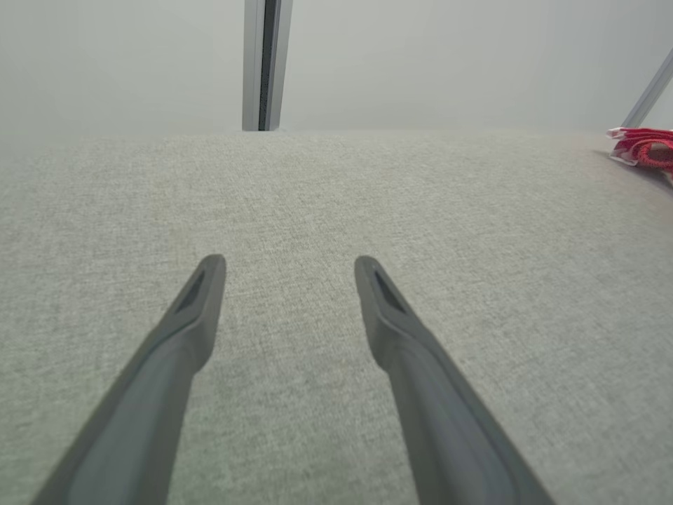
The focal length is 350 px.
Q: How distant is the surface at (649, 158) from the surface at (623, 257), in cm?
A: approximately 20.8 centimetres
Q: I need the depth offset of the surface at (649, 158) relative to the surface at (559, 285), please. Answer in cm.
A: approximately 16.3 centimetres
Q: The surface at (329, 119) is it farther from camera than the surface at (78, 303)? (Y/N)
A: Y
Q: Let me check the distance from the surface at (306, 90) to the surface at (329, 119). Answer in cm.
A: approximately 7.3 centimetres
